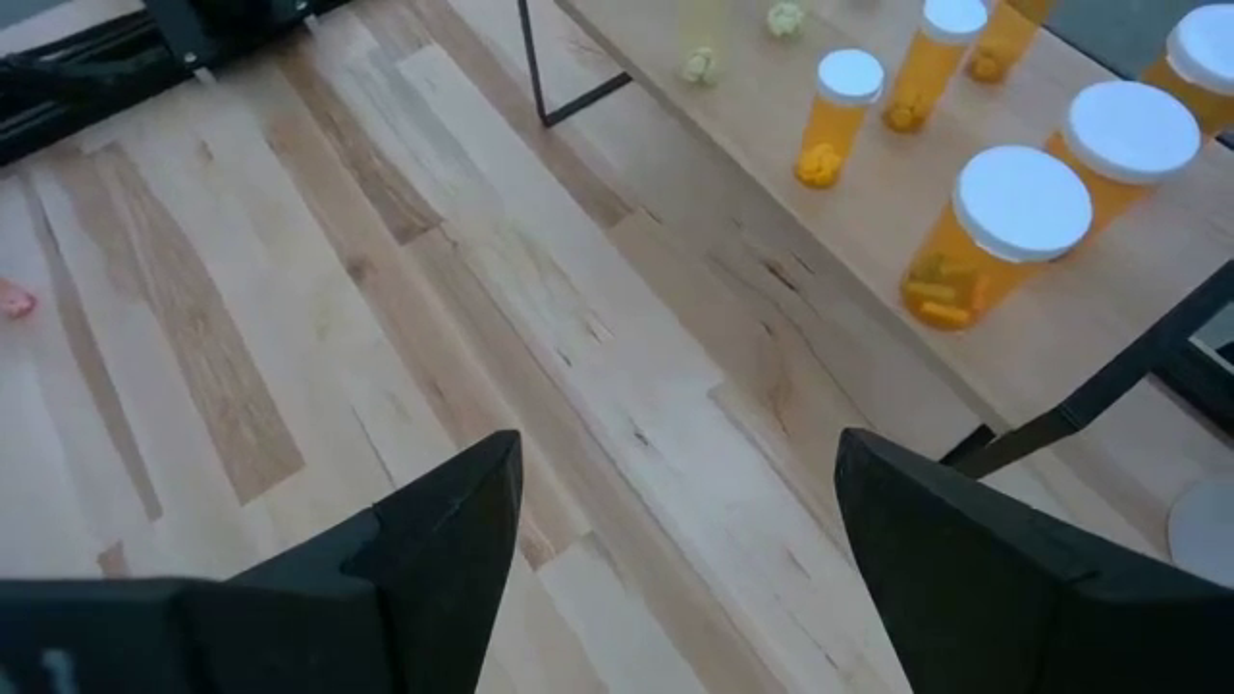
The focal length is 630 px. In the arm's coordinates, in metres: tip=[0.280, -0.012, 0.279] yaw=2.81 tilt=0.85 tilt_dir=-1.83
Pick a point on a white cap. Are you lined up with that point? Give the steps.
White cap: pixel (1022, 201)
Spot straight below the gripper: (685, 609)
Gap right in the picture ≈ 0.123 m
Gap up in the picture ≈ 0.111 m
Picture right, in the arm's axes = (cos(yaw), sin(yaw)) = (cos(2.81), sin(2.81)) = (-0.946, 0.326)
Picture up, in the arm's axes = (-sin(yaw), cos(yaw)) = (-0.326, -0.946)
Move = gap right * picture right + gap up * picture up = 0.123 * (-0.946, 0.326) + 0.111 * (-0.326, -0.946) = (-0.153, -0.065) m
New position = tip + move = (0.280, -0.012) + (-0.153, -0.065) = (0.127, -0.077) m
Length of the move = sqrt((-0.153)^2 + (-0.065)^2) = 0.166 m
Lined up (within 0.02 m)? 0.166 >= 0.02, so no
